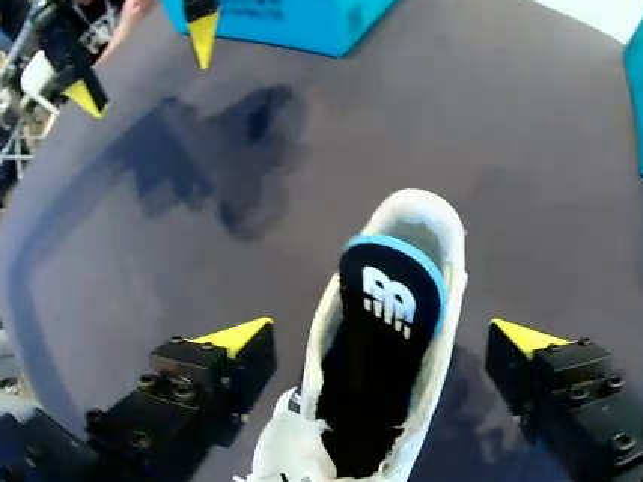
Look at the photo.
the surface at (x=568, y=302) camera depth ... 21.6cm
the surface at (x=568, y=302)–the surface at (x=582, y=270) distance ... 3.6cm
deeper object, the surface at (x=582, y=270) vs the surface at (x=601, y=381) ... the surface at (x=582, y=270)
real distance the surface at (x=601, y=381) to the surface at (x=155, y=148) ... 45.0cm
distance camera to the surface at (x=536, y=149) ... 26.5cm
the surface at (x=476, y=11) distance to camera ... 34.9cm
distance between the surface at (x=536, y=149) and the surface at (x=234, y=271) ... 32.8cm
the surface at (x=155, y=148) depth from viewpoint ... 36.1cm
